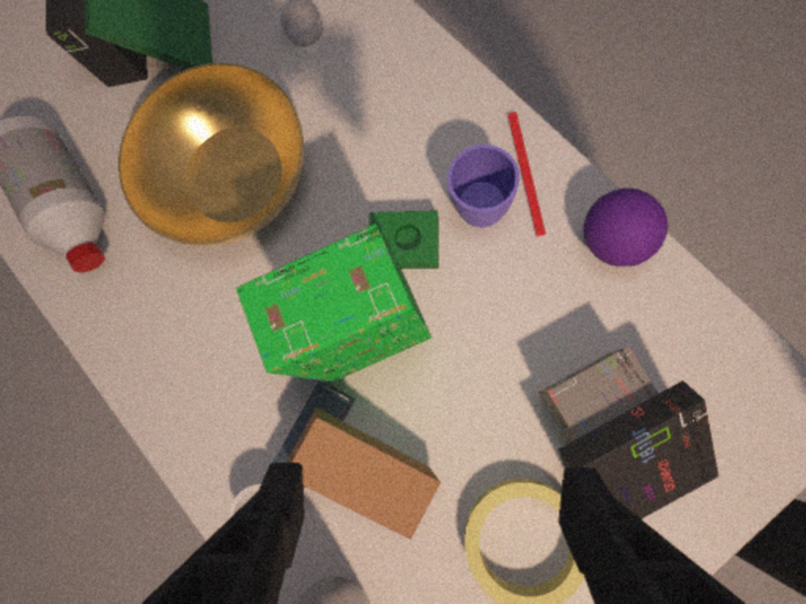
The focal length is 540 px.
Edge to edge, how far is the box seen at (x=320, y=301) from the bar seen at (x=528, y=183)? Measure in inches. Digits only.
5.0
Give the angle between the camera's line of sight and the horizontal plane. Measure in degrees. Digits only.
78
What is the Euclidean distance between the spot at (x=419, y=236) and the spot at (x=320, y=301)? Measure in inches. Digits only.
7.4
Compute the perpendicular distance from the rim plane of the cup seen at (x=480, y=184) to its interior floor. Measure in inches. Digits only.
2.4
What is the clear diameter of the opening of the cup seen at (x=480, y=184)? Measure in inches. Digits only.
2.1
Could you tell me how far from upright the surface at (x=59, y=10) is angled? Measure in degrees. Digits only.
90
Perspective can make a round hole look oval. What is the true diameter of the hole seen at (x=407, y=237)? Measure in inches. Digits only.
1.0
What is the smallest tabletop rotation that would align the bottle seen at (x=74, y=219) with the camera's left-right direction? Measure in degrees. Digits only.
56
